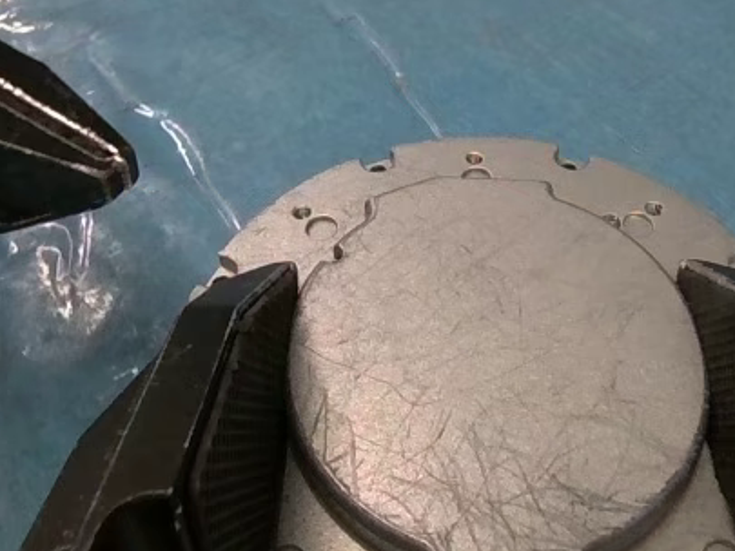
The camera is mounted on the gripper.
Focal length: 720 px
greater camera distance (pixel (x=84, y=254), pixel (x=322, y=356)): Pixel (x=84, y=254).
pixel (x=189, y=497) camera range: 6.5 cm.
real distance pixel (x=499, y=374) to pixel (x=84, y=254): 11.9 cm.
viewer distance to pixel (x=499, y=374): 8.9 cm.
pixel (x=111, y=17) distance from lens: 23.4 cm.
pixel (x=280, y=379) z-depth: 9.2 cm.
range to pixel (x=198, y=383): 7.3 cm.
